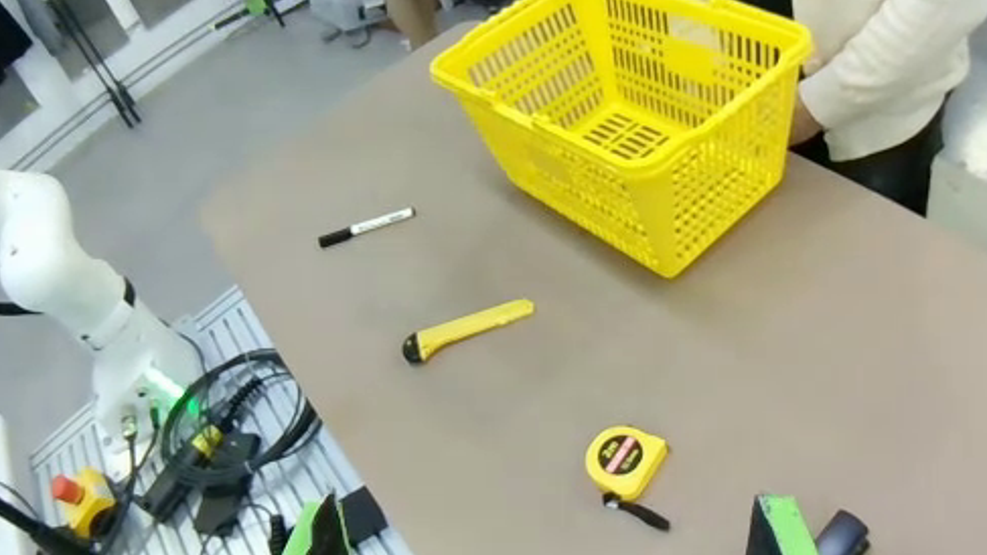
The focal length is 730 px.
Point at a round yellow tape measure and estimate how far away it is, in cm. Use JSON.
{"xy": [623, 460], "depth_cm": 60.4}
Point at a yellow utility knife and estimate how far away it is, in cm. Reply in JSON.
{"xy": [424, 343], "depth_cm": 76.5}
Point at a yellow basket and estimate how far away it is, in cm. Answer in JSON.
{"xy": [635, 104], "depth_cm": 92.3}
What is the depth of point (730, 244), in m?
0.75
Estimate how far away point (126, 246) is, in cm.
289.3
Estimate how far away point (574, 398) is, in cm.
68.2
